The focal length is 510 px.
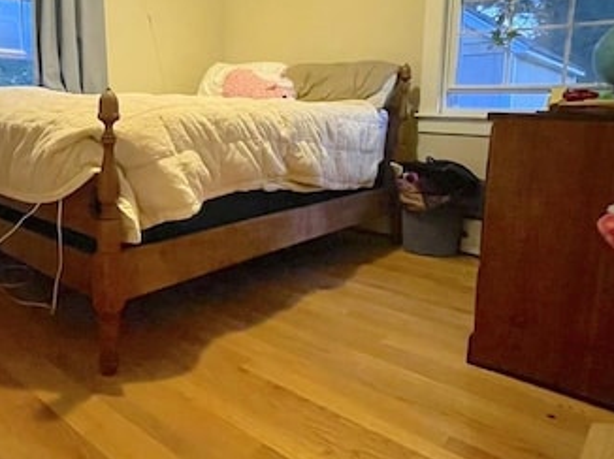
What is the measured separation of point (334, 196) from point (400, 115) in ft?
2.41

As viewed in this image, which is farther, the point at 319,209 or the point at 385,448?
the point at 319,209

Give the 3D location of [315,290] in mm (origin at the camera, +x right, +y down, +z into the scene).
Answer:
(13, 231, 2110)

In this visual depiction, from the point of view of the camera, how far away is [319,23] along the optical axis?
10.00ft

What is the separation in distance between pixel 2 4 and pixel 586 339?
264cm

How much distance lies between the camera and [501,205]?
150 cm

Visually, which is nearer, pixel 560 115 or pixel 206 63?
pixel 560 115

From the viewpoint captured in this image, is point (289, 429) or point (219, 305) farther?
point (219, 305)

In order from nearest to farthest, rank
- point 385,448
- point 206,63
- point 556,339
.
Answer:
point 385,448
point 556,339
point 206,63

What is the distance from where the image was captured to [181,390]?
4.31 ft

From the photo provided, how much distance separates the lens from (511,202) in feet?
4.86

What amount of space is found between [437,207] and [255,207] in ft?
3.63

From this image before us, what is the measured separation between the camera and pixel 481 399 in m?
1.43

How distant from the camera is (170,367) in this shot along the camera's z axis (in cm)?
142

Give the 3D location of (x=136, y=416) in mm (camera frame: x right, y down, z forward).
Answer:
(-402, 431, 1184)

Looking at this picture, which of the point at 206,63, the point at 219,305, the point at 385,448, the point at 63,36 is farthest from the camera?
the point at 206,63

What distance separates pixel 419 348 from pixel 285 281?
2.24ft

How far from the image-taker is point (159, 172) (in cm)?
129

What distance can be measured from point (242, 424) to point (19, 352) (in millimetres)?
700

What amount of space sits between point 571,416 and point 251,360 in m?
0.78

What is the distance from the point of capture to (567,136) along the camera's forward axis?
1.39 m

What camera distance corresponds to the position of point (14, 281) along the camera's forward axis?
6.22ft

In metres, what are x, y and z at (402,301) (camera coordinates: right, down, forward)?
(0.33, 0.26, 2.05)
